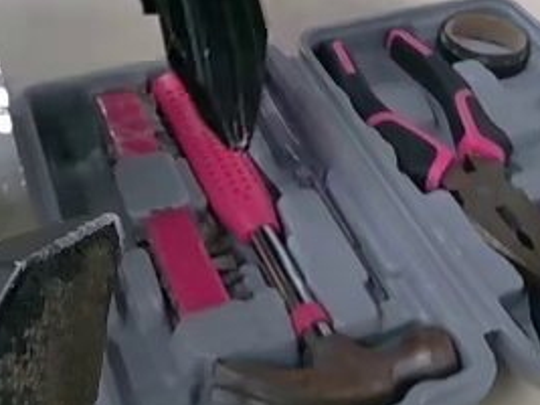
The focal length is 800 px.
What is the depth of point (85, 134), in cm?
32.6
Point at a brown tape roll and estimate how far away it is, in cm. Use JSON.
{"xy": [482, 37], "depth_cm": 37.8}
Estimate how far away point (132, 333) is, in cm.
25.1
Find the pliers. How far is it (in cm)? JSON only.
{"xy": [468, 171], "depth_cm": 31.3}
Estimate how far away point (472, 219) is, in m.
0.289
